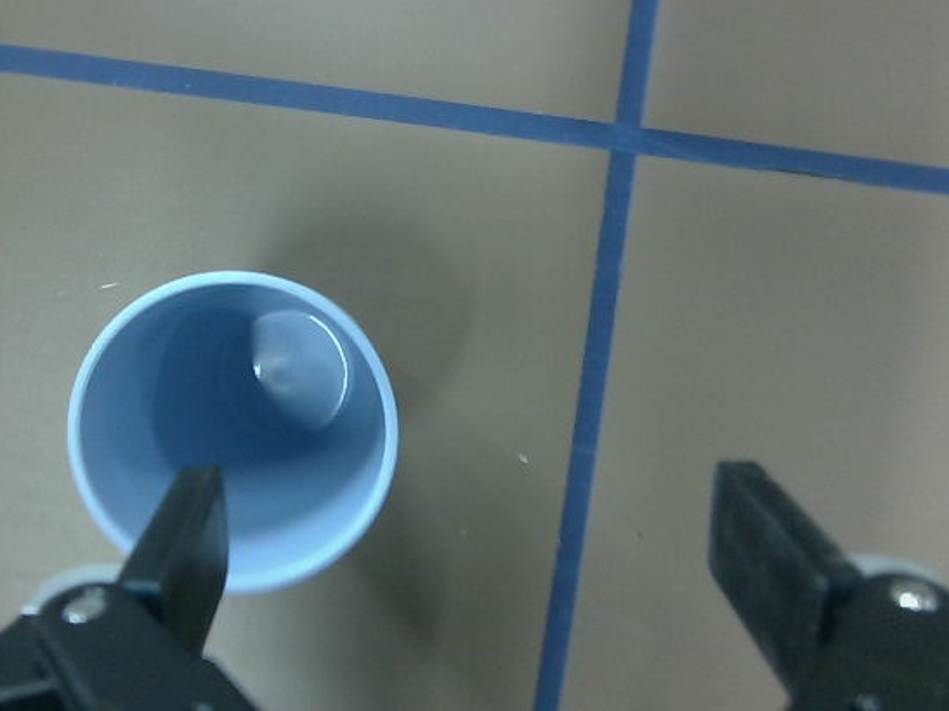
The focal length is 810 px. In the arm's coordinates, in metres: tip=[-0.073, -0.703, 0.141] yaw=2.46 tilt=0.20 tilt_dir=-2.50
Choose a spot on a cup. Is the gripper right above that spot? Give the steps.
Cup: at (238, 371)
Spot straight below the gripper: (429, 395)
Offset right in the picture ≈ -0.069 m
Offset up in the picture ≈ 0.009 m
Picture right, in the arm's axes = (cos(yaw), sin(yaw)) = (cos(2.46), sin(2.46)) = (-0.777, 0.630)
Picture up, in the arm's axes = (-sin(yaw), cos(yaw)) = (-0.630, -0.777)
Move = offset right · picture right + offset up · picture up = -0.069 · (-0.777, 0.630) + 0.009 · (-0.630, -0.777) = (0.048, -0.050) m
Target = tip + move = (-0.073, -0.703) + (0.048, -0.050) = (-0.025, -0.753) m
Distance to move = √(0.048² + (-0.050)²) = 0.069 m
Lined up (within 0.02 m)? 0.069 ≥ 0.02, so no
